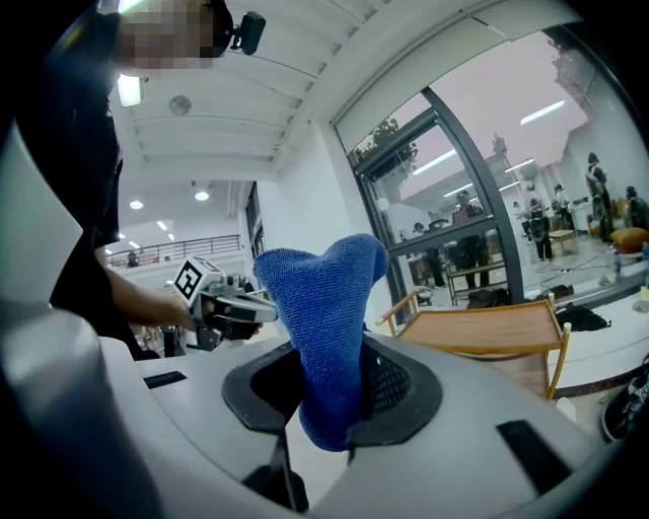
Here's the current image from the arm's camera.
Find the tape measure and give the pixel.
not in frame

